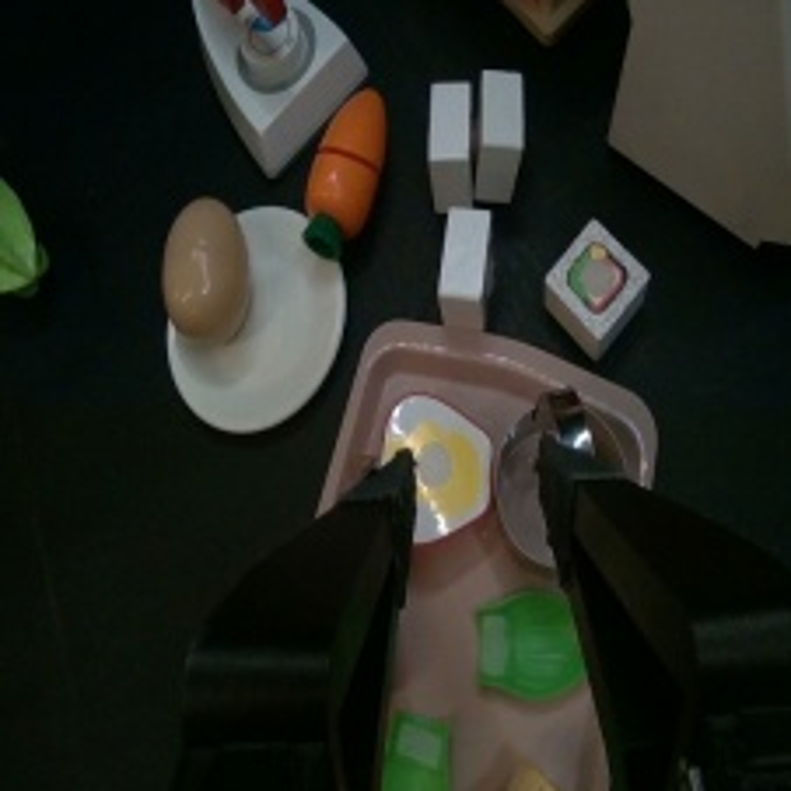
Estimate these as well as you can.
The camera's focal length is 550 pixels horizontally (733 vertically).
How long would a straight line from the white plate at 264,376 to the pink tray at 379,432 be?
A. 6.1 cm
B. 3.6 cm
A.
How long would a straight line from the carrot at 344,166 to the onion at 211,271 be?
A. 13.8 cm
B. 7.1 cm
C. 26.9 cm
B.
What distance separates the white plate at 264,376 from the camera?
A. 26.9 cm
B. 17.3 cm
A.
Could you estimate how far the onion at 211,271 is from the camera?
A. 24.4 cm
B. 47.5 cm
A.
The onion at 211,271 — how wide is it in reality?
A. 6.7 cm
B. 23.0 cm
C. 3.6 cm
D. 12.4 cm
C.
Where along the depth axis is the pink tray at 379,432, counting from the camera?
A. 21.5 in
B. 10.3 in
B.
